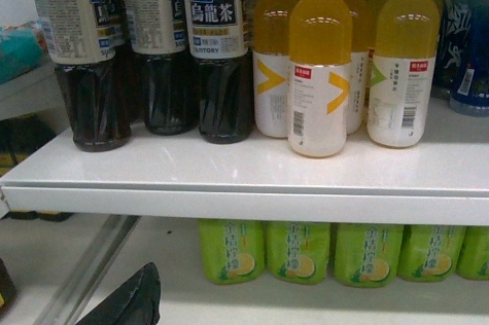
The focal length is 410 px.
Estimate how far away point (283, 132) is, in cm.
47.9
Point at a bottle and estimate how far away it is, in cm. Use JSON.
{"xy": [320, 20], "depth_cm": 38.1}
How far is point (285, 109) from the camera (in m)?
0.463
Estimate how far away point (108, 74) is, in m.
0.432
